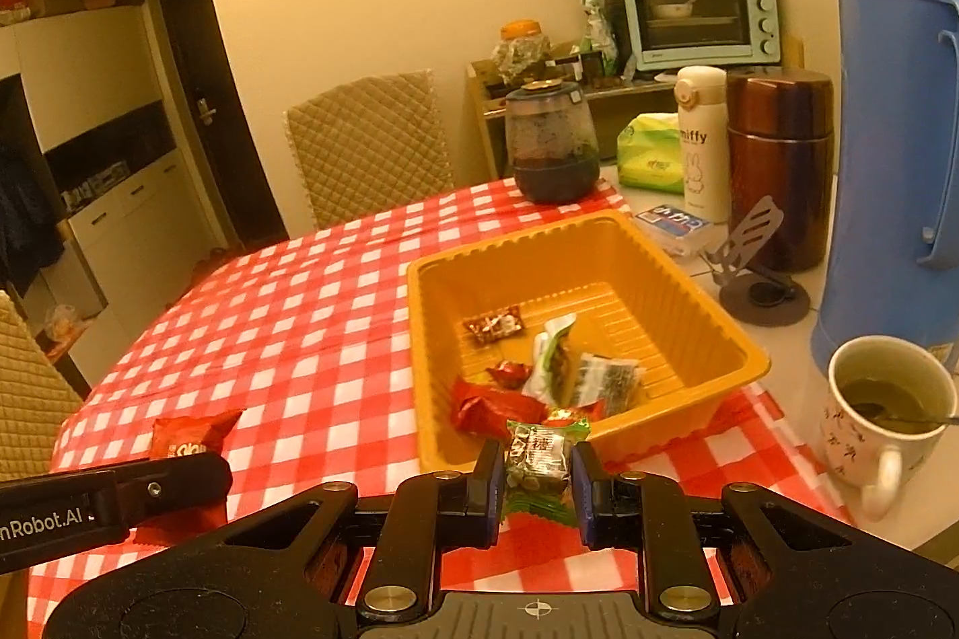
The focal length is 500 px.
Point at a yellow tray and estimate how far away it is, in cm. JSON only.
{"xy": [596, 266], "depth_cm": 49.7}
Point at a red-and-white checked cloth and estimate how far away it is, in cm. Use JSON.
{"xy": [293, 336], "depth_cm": 52.8}
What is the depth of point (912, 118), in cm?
20.1
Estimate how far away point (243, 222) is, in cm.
303.4
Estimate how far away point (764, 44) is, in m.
1.13
